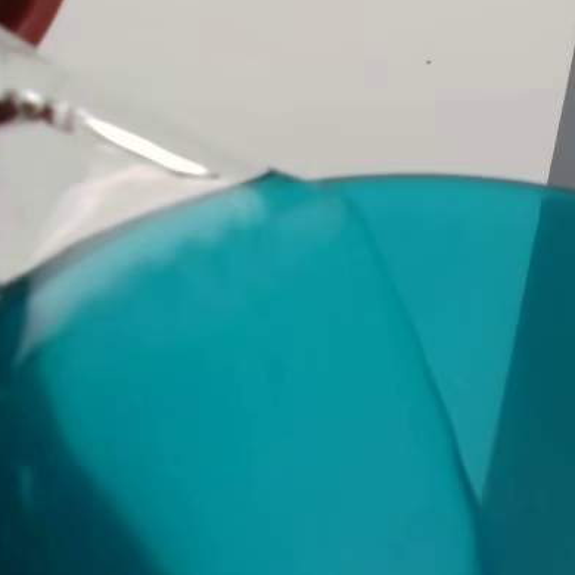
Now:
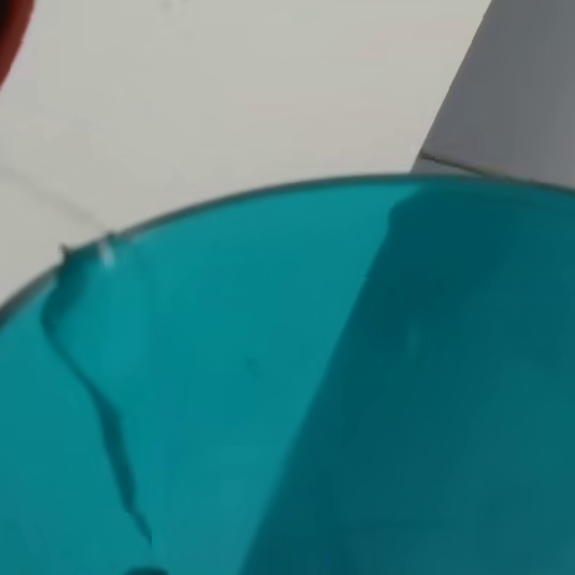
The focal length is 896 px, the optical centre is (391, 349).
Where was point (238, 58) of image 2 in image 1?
out of view
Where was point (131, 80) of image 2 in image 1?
out of view
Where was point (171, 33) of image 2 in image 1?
out of view
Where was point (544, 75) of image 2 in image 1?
out of view
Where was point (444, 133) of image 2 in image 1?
out of view
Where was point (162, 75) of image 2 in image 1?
out of view
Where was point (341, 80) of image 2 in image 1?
out of view
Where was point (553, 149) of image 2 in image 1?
out of view
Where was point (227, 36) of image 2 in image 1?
out of view
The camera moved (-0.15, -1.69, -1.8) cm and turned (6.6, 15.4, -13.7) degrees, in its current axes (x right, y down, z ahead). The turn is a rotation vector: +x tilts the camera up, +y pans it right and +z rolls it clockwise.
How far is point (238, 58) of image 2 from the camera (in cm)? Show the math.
Same point in image 1: out of view, so can't triangulate
Depth by eye ≈ 29.7 cm
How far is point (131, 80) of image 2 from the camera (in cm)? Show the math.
Same point in image 1: out of view, so can't triangulate
Depth by eye ≈ 26.1 cm
